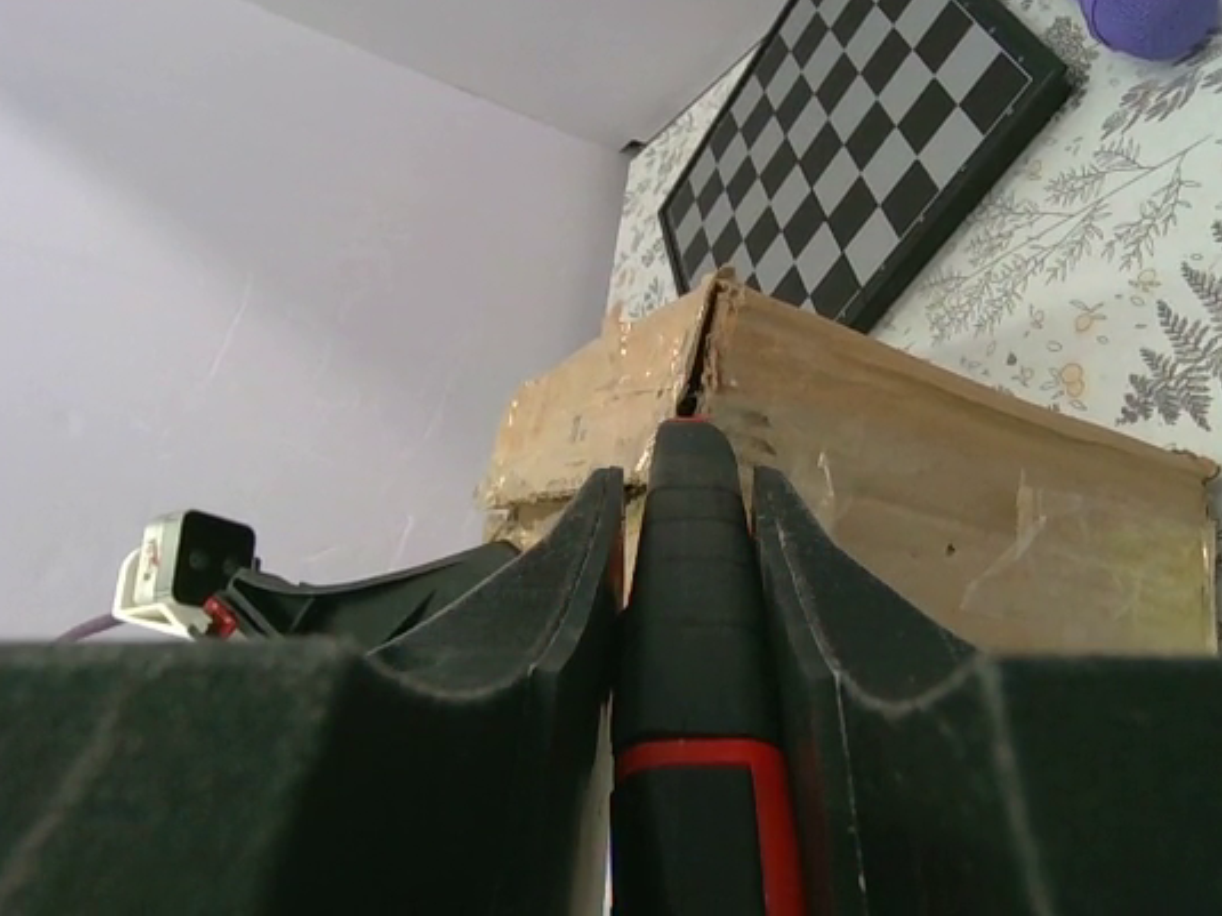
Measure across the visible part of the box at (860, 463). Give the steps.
Physical size: about 25.8 cm
Endpoints: (521, 390), (1213, 540)
Apparent size = sqrt((1213 - 521)^2 + (540 - 390)^2) = 708 px
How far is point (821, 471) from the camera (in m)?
0.237
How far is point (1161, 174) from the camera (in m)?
0.387
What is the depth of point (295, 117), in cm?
84.4
